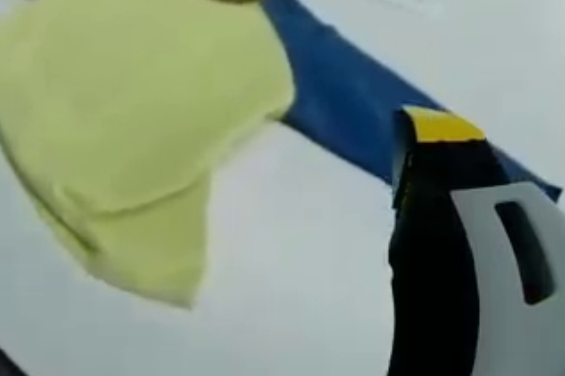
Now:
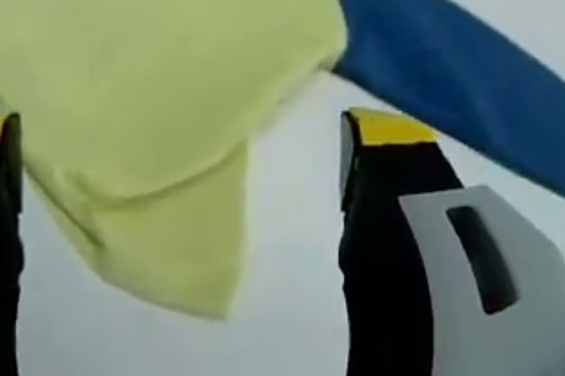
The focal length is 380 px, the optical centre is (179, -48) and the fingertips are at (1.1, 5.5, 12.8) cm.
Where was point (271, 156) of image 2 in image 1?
[229, 184]
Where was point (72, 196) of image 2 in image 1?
[69, 209]
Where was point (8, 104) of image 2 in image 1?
[4, 129]
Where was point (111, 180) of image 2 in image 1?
[100, 197]
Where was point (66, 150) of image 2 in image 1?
[62, 170]
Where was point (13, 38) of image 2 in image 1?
[10, 73]
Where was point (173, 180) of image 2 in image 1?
[150, 199]
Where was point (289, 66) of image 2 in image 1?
[246, 115]
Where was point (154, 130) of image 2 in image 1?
[135, 159]
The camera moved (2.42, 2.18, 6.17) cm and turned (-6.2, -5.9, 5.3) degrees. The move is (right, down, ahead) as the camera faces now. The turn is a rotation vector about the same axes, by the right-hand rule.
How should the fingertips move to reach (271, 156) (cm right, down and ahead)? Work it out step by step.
In image 1: (229, 184)
Lens distortion: too large to triangulate
Depth by eye ≈ 20.9 cm
Right of the camera ≈ 5.8 cm
Down from the camera ≈ 12.8 cm
Offset = (right, down, depth) - fingertips = (5.8, 12.8, 20.9) - (1.1, 5.5, 12.8) = (4.7, 7.3, 8.1) cm
Would closing now pinch that exact spot? no
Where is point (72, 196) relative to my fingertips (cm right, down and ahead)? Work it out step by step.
In image 1: (69, 209)
Lens distortion: large, but it mostly cancels out here
Without the rotation = (69, 209) rotated by (6.2, 5.9, -5.3) degrees = (136, 155)
Disparity in x = 136 - 72 = 64 px
Pixels from centre = 136 - 179 = -43 px
Depth = (focal length × move right - pixels from centre × move ahead) / disparity = (380 × 2.42 - (-43) × 6.17) / 64 = (919.6 - (-265.31)) / 64 = 1184.91 / 64 = 18.5 cm
Right of the camera ≈ -6.3 cm
Down from the camera ≈ 14.6 cm
Offset = (right, down, depth) - fingertips = (-6.3, 14.6, 18.5) - (1.1, 5.5, 12.8) = (-7.4, 9.1, 5.7) cm
Would closing now pinch that exact spot? no
